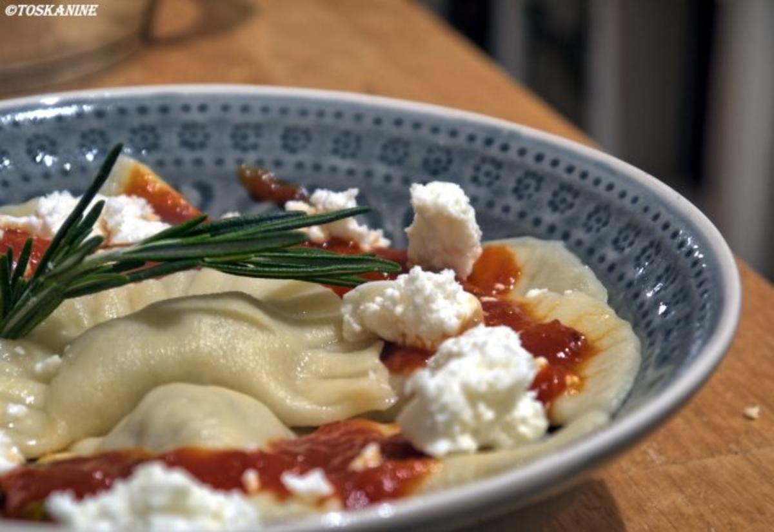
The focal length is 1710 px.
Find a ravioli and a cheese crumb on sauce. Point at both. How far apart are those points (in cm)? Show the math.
Ravioli: at (196, 422), depth: about 37.5 cm
Cheese crumb on sauce: at (475, 395), depth: about 36.3 cm
Difference in the image plane: about 6.1 cm
Depth difference = 37.5 - 36.3 = 1.2 cm
Total distance = sqrt(difference in the image plane^2 + depth difference^2) = sqrt(6.1^2 + 1.2^2) = 6.2 cm
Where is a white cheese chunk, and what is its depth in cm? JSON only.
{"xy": [108, 224], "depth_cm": 45.8}
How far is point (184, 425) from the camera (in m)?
0.38
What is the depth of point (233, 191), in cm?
51.4
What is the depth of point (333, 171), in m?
0.51
